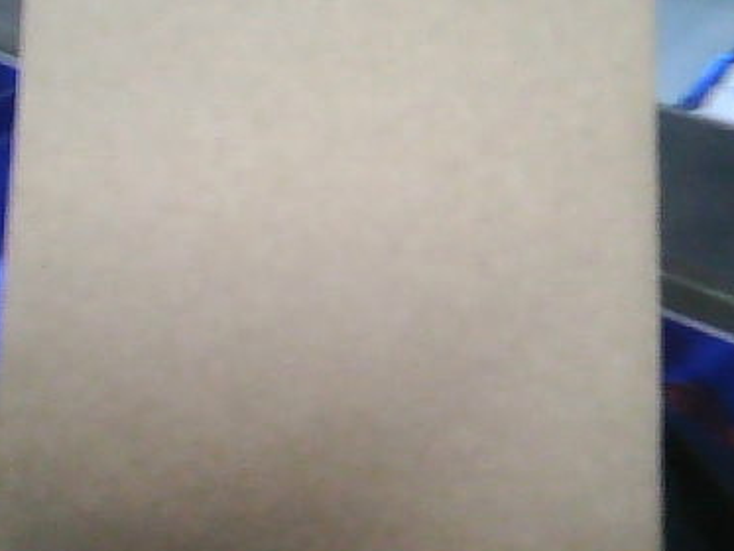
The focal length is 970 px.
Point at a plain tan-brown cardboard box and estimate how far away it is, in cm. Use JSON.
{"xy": [329, 274], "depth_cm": 8.1}
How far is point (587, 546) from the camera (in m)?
0.080
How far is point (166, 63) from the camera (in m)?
0.085
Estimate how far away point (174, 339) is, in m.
0.081
